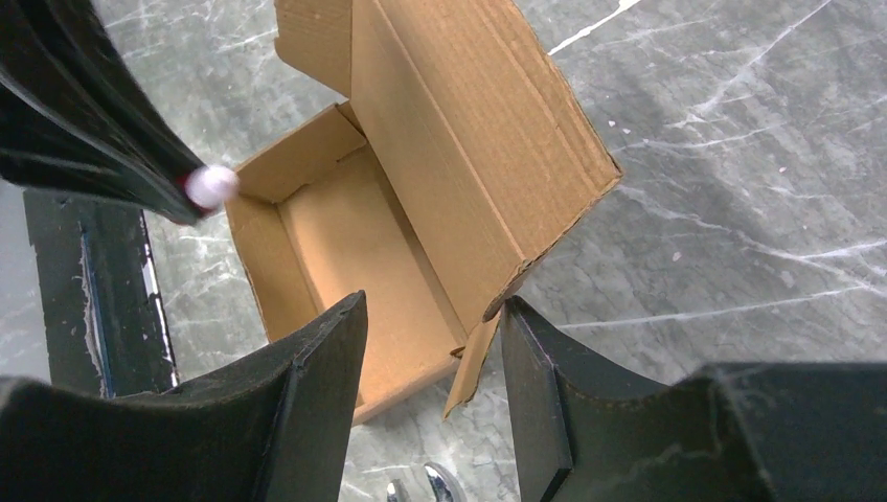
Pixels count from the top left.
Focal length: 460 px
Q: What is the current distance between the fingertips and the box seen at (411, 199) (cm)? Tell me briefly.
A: About 10.6 centimeters straight-line.
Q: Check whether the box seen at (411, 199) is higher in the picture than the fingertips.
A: Yes.
